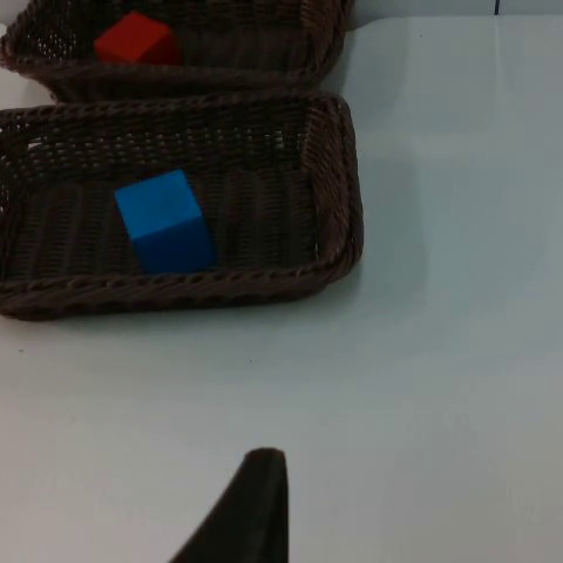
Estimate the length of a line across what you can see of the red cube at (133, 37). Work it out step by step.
Actual size ≈ 6.3 cm
Edge pixels: (100, 36), (175, 39)
Size in the image = √((175 - 100)² + (39 - 36)²) = 75 px
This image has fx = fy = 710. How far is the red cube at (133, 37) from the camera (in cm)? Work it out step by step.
Depth = focal length · actual size / size in the image = 710 · 6.3 / 75 = 59.6 cm
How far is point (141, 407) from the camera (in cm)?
45.6
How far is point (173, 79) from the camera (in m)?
0.570
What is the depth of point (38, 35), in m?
0.642
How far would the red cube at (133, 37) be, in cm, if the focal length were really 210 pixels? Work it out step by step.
Depth = focal length · actual size / size in the image = 210 · 6.3 / 75 = 17.6 cm
